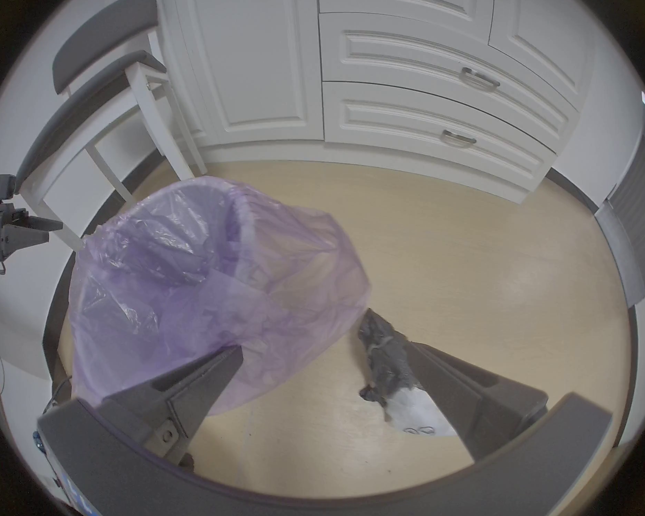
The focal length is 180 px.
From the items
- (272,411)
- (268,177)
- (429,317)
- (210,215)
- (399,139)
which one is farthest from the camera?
(268,177)

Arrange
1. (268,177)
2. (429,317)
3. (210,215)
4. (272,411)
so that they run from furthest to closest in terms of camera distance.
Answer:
(268,177)
(429,317)
(272,411)
(210,215)

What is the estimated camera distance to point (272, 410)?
0.775 ft

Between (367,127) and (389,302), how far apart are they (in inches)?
18.55

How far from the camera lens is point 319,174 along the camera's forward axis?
1.787 ft

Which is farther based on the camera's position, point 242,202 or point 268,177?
point 268,177

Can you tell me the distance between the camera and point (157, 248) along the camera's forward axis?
0.572 ft

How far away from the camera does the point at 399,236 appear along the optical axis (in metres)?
0.41

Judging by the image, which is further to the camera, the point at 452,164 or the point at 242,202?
the point at 452,164

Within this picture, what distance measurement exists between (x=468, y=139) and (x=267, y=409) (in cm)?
79.0

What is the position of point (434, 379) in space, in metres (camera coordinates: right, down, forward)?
(0.050, 0.054, 0.063)

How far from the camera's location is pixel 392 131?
42.9 cm

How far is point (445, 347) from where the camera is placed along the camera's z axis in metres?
0.27

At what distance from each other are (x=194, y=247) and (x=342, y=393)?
1.004ft

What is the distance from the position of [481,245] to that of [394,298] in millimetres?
309

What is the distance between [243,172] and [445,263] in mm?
692

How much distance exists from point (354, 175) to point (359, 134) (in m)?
0.13

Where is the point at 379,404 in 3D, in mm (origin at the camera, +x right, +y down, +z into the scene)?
(92, 236, 235)

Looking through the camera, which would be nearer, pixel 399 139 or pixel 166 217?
pixel 166 217

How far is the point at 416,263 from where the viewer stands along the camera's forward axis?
36.5 centimetres

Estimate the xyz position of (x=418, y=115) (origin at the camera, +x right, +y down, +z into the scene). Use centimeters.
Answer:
(25.9, -37.9, 36.6)

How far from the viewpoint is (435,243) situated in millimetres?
391

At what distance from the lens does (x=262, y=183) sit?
0.54 meters
